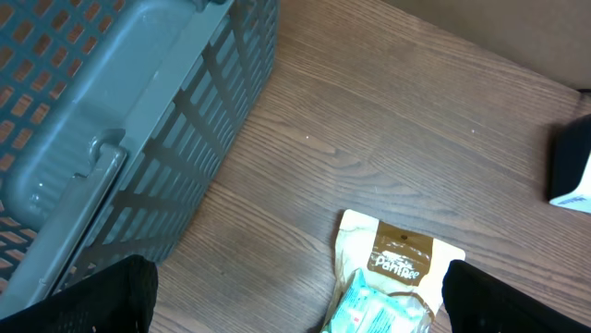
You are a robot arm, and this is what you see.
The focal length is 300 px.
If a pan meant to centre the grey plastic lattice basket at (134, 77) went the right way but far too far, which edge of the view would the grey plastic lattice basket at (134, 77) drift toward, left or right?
right

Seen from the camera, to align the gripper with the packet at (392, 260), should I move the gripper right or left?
right

